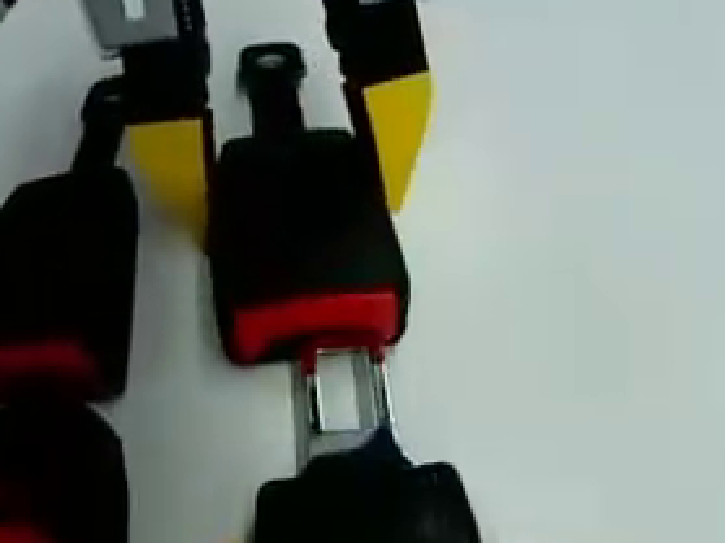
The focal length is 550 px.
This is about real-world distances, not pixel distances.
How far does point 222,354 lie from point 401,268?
0.197 feet

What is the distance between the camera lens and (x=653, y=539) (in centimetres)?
13.7

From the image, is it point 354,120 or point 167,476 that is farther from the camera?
point 354,120

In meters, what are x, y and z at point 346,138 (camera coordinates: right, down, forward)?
(-0.005, -0.045, 0.182)

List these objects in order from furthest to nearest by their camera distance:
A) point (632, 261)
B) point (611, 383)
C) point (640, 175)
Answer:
point (640, 175), point (632, 261), point (611, 383)

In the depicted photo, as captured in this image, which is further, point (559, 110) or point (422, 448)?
point (559, 110)

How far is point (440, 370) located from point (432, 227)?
56 millimetres

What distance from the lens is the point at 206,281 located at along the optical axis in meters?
0.178

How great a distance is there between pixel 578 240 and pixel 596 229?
0.037 ft

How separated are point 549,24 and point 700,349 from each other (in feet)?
0.708

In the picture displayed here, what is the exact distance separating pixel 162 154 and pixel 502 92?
0.168 meters

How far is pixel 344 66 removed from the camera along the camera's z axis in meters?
0.159

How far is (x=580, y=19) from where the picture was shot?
0.309 m

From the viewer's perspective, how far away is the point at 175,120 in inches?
5.79

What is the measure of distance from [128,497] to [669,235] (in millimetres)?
219

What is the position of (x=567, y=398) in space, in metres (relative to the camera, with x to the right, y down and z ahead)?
(0.065, 0.040, 0.162)

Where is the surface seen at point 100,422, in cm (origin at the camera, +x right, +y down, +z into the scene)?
(-6.8, 3.9, 12.8)

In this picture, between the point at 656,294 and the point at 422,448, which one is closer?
the point at 422,448

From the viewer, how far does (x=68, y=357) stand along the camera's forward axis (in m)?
0.126

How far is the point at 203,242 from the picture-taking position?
7.34 inches

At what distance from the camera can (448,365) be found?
0.167 meters

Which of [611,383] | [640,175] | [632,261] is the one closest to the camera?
[611,383]

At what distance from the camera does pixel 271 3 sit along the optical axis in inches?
11.38
